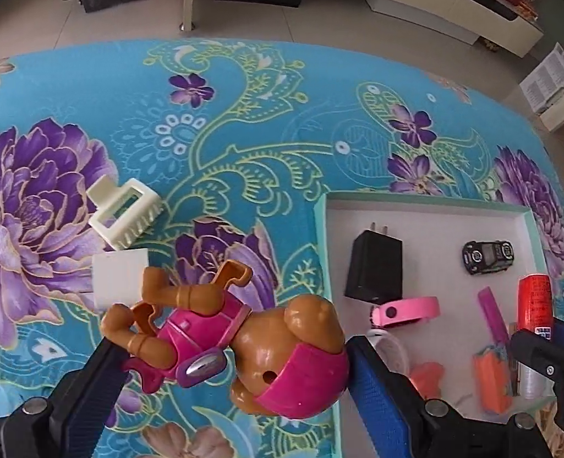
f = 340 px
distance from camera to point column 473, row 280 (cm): 31
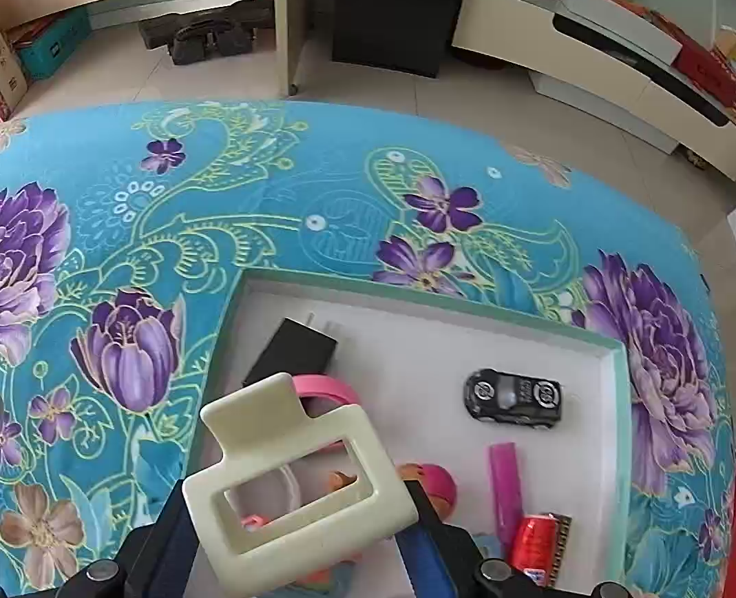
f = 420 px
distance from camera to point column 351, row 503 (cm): 9
